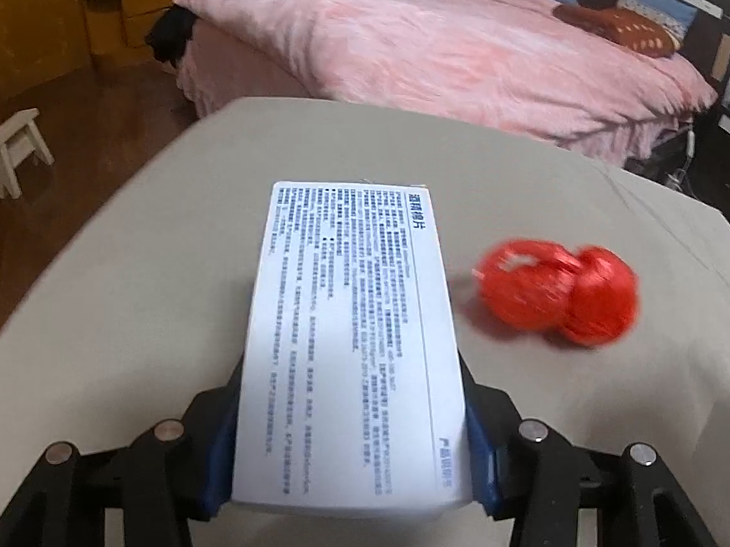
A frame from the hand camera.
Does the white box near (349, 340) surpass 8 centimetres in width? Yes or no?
no

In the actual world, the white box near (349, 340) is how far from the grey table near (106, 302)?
roughly 17.2 centimetres

